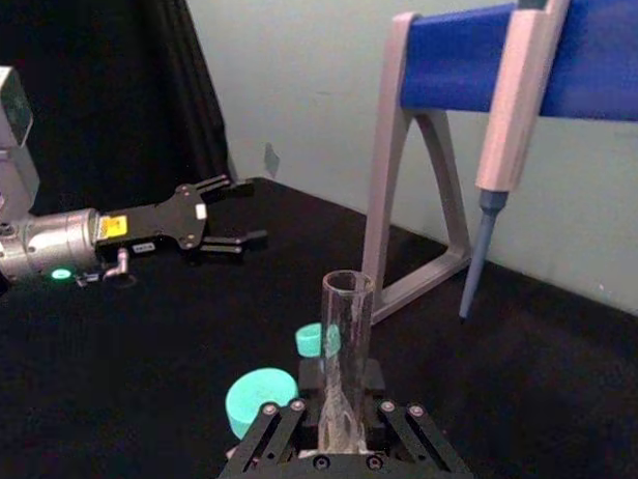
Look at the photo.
Input: For the spot at 472,177 and the spot at 488,81, which is farther from the camera? Tell me briefly.
Output: The spot at 472,177, by depth.
Input: Find the real distance, not the image one, between the spot at 488,81 and the spot at 355,22. Roughly is fine. Tell me briefly.
Output: Roughly 30 cm in a straight line.
Input: Please give distance of the spot at 262,347 from the spot at 259,66. Roughly is fine. Tell me briefly.
Output: Close to 55 cm.
Input: Looking at this photo, is the spot at 355,22 or the spot at 55,422 farther from where the picture was taken? Tell me briefly.
Output: The spot at 355,22 lies farther out.
Input: Now find how far the spot at 472,177 is from the spot at 55,422. Roughly is fine. Tell me briefly.
Output: About 48 cm.
Input: At what distance from the camera does the spot at 401,327 appear? Roughly is fine. Tell me briefly.
Output: The depth is 40 cm.
